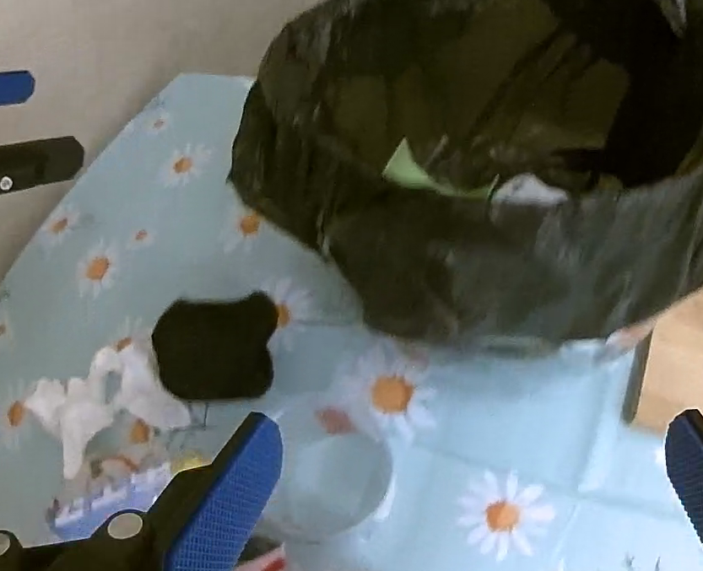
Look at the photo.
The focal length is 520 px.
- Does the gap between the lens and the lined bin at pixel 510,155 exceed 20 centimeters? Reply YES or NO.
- YES
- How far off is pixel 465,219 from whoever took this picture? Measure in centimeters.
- 16.4 centimeters
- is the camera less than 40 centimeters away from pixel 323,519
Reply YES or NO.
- YES
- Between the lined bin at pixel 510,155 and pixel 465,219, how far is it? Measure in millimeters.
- 262 millimeters
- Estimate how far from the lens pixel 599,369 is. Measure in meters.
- 0.303 meters
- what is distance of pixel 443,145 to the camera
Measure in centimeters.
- 38.9 centimeters
